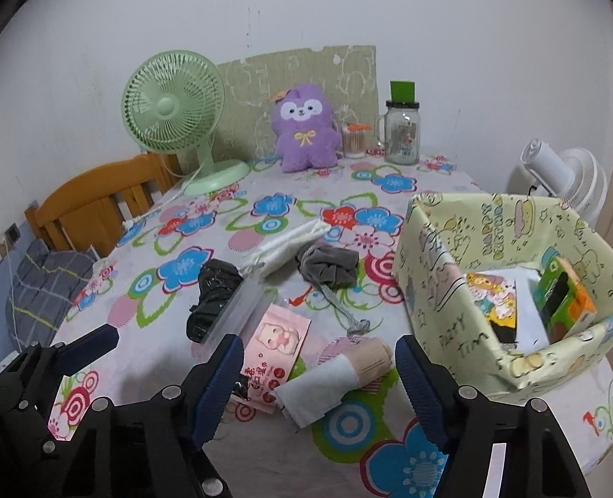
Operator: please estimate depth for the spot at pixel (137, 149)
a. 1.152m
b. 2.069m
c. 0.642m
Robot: c
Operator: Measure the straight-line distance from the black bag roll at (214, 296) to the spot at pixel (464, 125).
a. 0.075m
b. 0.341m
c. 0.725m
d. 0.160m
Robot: c
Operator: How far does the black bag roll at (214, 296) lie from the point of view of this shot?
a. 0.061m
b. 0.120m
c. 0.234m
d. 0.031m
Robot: c
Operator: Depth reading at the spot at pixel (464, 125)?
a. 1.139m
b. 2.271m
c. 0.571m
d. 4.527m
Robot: c
